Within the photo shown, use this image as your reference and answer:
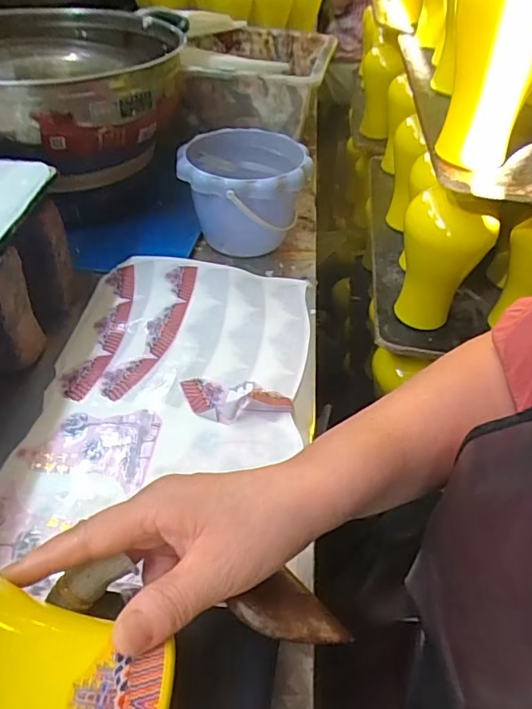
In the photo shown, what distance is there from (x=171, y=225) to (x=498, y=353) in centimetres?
53.3

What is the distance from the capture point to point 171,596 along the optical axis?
235mm

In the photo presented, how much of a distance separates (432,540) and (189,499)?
0.126 metres

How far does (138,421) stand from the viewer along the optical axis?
452mm

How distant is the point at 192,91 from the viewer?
0.777 m

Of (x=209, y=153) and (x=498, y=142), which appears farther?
(x=209, y=153)

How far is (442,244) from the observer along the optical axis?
0.578 m

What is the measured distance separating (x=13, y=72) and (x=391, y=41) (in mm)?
870

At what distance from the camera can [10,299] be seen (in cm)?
44.3

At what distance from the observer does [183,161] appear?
1.924 ft

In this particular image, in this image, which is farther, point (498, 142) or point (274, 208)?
point (274, 208)

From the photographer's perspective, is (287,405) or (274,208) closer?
(287,405)

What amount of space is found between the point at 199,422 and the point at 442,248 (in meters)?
0.338

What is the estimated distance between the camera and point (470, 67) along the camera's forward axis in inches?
19.79

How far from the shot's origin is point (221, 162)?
655mm

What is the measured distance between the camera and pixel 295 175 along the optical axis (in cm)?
57.9

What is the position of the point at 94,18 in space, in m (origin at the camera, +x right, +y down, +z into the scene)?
(-0.251, -0.491, 0.751)

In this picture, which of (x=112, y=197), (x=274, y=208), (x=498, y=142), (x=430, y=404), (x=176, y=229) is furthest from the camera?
(x=176, y=229)

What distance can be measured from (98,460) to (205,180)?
1.043 feet

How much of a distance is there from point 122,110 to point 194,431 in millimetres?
358

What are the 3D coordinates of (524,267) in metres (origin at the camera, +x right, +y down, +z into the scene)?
(0.307, -0.103, 0.610)

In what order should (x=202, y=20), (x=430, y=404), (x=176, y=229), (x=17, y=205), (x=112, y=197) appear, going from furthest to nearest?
(x=202, y=20) > (x=176, y=229) > (x=112, y=197) > (x=17, y=205) > (x=430, y=404)

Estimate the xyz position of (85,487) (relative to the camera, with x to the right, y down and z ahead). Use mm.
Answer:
(-141, 104, 401)
